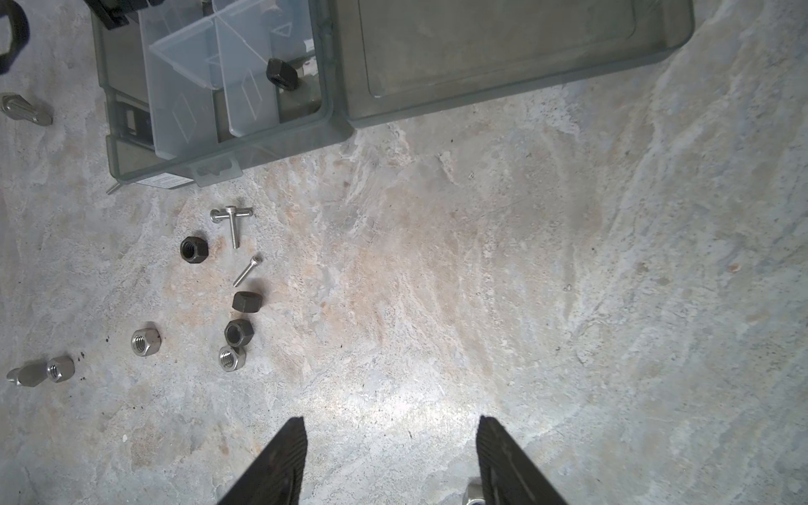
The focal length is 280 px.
For the black nut at pixel (240, 332) to come early in a sideways sweep across the picture, which side should the sweep start on, right or left?
A. right B. left

B. left

Placing a thin print of this photo face up on a lightbox and looking down, which side would the silver nut at pixel (144, 337) appear on: right or left?
A. right B. left

B. left

